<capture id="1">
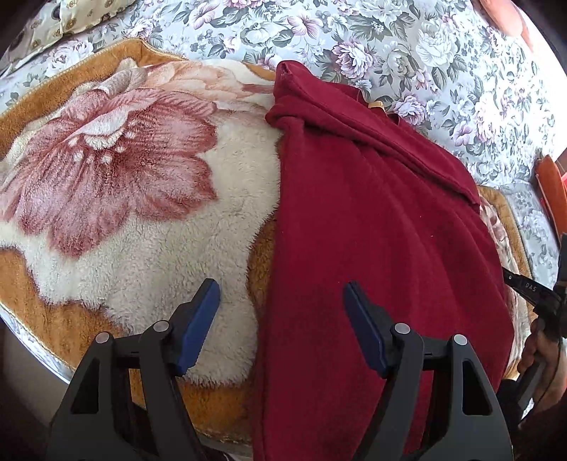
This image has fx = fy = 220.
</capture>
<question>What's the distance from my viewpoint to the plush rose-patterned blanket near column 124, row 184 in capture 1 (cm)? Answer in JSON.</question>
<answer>{"result_cm": 12.8}</answer>
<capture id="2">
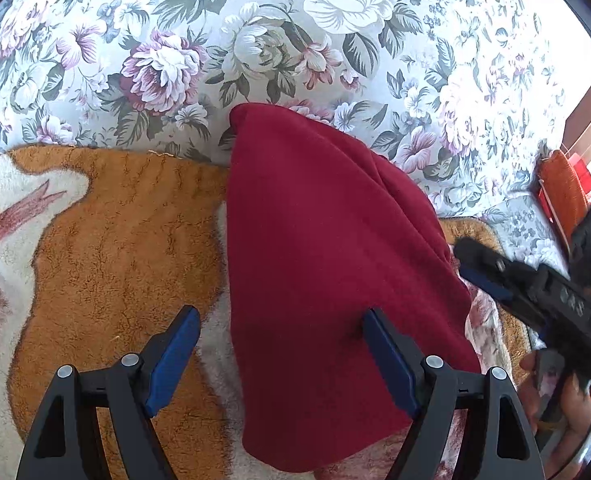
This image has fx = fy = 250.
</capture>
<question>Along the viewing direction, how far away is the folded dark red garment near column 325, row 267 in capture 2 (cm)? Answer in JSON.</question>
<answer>{"result_cm": 12.8}</answer>
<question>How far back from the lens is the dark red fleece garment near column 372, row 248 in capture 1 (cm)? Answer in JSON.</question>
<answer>{"result_cm": 15.0}</answer>
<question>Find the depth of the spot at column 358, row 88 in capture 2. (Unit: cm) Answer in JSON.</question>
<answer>{"result_cm": 22.3}</answer>
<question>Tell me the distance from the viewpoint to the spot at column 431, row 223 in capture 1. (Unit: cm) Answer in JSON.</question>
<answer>{"result_cm": 18.3}</answer>
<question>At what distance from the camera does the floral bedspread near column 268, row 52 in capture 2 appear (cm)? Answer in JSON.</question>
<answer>{"result_cm": 18.5}</answer>
